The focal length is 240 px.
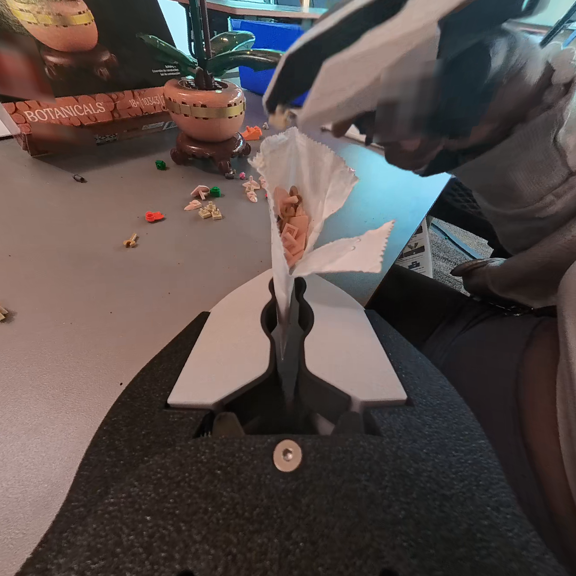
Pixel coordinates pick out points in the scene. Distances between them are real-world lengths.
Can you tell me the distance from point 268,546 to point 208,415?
30mm

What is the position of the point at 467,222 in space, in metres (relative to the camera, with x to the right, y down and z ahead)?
(0.278, -0.101, 0.374)

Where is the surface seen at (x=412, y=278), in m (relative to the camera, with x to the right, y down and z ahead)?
(0.187, -0.014, 0.364)

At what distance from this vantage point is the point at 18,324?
0.460 feet

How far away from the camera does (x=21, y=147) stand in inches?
9.96

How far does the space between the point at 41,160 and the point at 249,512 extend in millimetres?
382

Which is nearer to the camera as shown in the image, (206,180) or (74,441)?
(74,441)

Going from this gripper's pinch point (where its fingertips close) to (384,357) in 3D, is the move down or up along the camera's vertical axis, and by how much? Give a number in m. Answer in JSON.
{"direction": "down", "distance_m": 0.031}

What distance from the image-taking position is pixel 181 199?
0.786 feet

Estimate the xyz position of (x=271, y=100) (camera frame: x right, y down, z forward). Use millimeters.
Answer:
(-7, -85, 110)

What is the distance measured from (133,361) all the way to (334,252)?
4.85 inches

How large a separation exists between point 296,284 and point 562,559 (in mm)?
220

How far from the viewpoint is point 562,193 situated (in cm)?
18.7

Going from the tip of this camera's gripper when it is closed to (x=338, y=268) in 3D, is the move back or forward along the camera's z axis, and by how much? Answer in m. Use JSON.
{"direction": "back", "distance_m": 0.057}

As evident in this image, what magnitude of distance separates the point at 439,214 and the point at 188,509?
48.6cm

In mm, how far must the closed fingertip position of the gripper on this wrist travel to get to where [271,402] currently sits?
71

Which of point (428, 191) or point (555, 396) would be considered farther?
point (428, 191)

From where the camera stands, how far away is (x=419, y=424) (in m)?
0.058

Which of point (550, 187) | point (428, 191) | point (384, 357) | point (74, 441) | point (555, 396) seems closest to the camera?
point (384, 357)

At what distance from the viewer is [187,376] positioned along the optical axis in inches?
2.78

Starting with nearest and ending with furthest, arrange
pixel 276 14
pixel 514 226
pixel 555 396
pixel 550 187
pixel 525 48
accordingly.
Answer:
pixel 525 48 → pixel 555 396 → pixel 550 187 → pixel 514 226 → pixel 276 14

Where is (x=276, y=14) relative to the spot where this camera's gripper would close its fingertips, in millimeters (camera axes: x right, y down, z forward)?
(-89, -2161, 1773)

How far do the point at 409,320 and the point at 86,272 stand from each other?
0.347 m

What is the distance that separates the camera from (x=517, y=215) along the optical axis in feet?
0.702

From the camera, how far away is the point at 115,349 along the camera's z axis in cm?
13.6

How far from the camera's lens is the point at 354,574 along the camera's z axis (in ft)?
0.119

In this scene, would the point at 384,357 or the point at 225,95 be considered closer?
the point at 384,357
